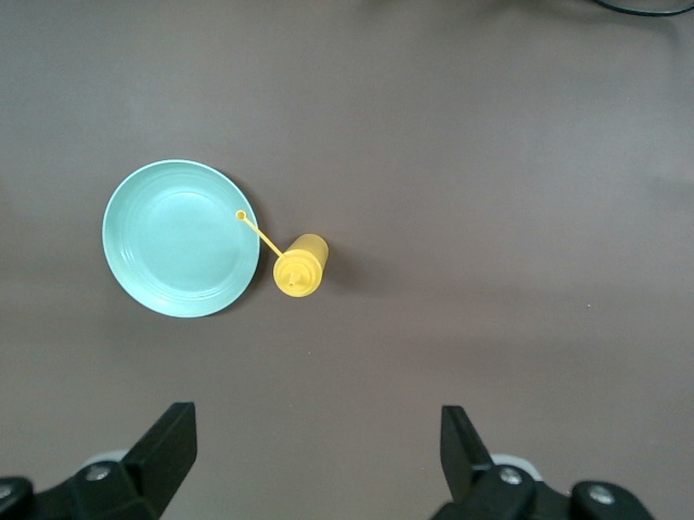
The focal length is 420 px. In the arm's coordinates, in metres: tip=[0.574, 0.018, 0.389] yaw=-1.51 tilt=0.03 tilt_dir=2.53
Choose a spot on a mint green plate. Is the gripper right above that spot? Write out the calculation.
Mint green plate: at (179, 249)
Where the gripper would land: (344, 265)
Gap right in the picture ~ -0.214 m
Gap up in the picture ~ 0.025 m
Picture right, in the arm's axes = (cos(yaw), sin(yaw)) = (cos(-1.51), sin(-1.51)) = (0.061, -0.998)
Picture up, in the arm's axes = (-sin(yaw), cos(yaw)) = (0.998, 0.061)
Move = gap right * picture right + gap up * picture up = -0.214 * (0.061, -0.998) + 0.025 * (0.998, 0.061) = (0.012, 0.215) m
Target = tip + move = (0.574, 0.018) + (0.012, 0.215) = (0.586, 0.233) m
Distance to move = sqrt(0.012**2 + 0.215**2) = 0.215 m
Lined up (within 0.02 m)? 0.215 >= 0.02, so no
